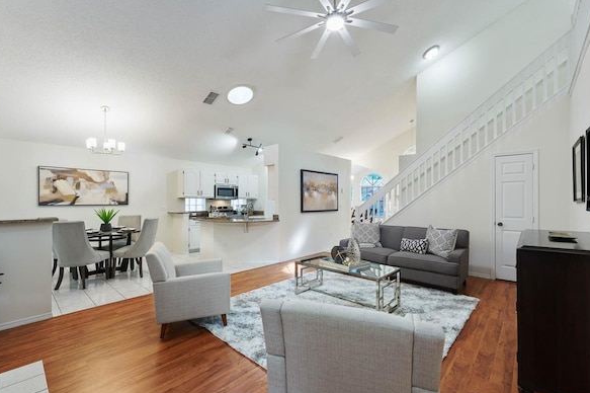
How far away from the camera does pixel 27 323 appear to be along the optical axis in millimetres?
2906

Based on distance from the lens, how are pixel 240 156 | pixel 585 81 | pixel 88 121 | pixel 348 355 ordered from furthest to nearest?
pixel 240 156
pixel 88 121
pixel 585 81
pixel 348 355

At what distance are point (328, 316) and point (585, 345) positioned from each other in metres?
1.59

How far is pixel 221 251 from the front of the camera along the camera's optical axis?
18.1 feet

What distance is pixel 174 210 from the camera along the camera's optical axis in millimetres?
7093

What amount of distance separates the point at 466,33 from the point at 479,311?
16.2 feet

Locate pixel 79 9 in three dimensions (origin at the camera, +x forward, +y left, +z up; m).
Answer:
(2.91, 2.31, 2.00)

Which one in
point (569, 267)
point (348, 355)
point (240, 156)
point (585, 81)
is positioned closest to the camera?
point (348, 355)

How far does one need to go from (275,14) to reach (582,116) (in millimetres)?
3718

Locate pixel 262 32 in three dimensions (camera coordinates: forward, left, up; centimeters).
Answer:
(381, 45, 228)

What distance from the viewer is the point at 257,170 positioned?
8.75 m

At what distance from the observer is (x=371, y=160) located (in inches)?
384

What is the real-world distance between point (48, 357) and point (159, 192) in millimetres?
5021

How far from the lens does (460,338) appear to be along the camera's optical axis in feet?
8.36

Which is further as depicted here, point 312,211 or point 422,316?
point 312,211

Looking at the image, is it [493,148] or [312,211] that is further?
[312,211]

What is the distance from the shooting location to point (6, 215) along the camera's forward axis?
4.86 m

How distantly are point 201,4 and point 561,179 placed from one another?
5349 millimetres

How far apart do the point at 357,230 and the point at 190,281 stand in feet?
10.8

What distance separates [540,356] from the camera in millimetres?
1651

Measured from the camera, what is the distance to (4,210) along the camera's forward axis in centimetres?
487

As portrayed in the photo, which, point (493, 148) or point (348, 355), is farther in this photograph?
point (493, 148)

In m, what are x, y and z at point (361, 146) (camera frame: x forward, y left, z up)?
(8.36, -2.05, 1.54)
